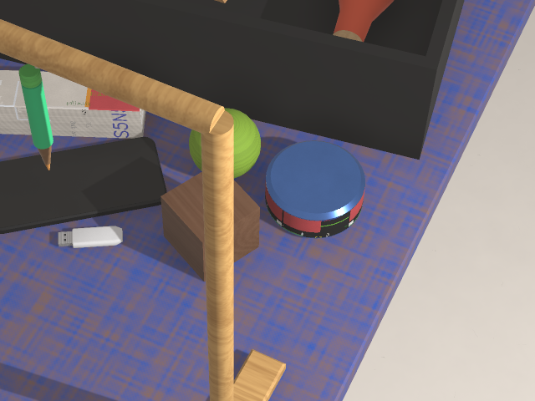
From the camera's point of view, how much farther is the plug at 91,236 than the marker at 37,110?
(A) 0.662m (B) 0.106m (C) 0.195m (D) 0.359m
(D) 0.359m

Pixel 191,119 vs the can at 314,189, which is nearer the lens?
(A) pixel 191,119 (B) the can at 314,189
(A) pixel 191,119

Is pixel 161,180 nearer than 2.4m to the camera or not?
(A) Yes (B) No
(A) Yes

